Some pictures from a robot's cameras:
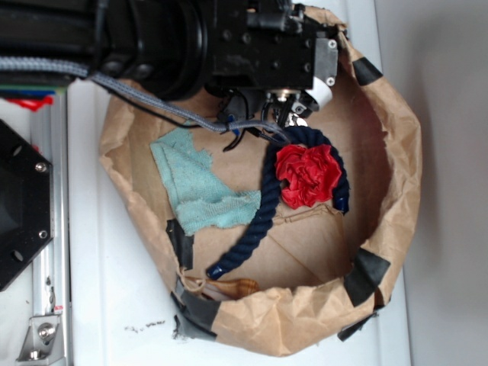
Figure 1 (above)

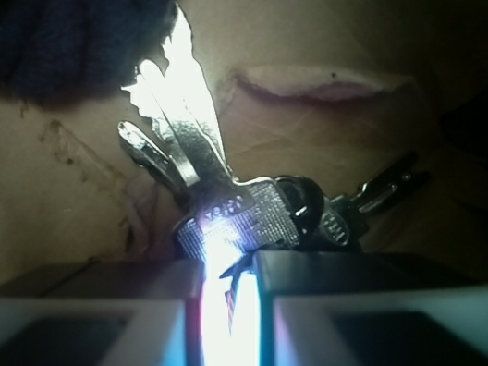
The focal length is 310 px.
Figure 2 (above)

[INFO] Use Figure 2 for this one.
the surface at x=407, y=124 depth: 8 cm
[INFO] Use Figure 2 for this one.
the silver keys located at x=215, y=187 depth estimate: 7 cm
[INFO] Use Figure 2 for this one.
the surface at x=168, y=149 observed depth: 7 cm
